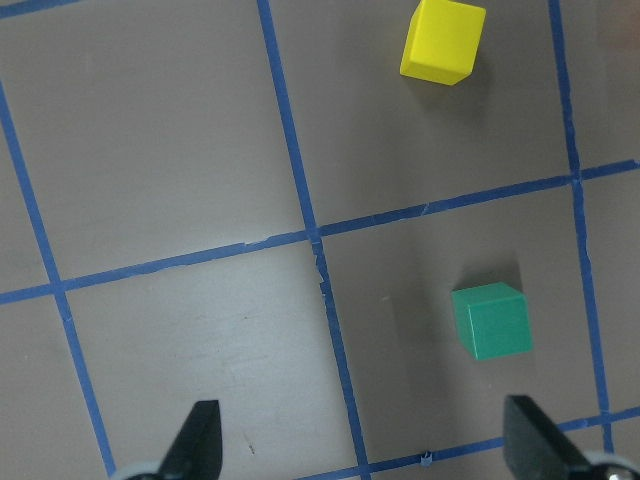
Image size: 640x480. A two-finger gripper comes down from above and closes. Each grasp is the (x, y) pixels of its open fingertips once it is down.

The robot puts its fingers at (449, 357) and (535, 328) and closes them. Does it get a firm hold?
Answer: Yes

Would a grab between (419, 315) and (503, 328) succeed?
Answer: No

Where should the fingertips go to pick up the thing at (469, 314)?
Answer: [[440, 301], [533, 320]]

